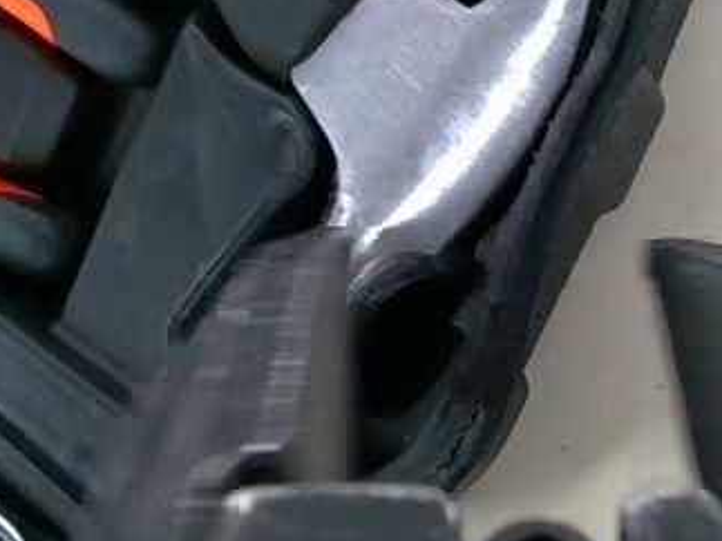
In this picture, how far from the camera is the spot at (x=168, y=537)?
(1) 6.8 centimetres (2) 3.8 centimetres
(1)
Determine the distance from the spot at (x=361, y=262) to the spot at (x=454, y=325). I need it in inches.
0.6 inches.
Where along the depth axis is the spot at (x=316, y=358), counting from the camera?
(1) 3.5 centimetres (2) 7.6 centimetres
(2)
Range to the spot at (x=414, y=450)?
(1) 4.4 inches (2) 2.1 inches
(1)
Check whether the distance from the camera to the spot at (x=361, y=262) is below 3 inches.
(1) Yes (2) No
(2)
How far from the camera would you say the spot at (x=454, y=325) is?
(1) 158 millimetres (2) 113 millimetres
(2)
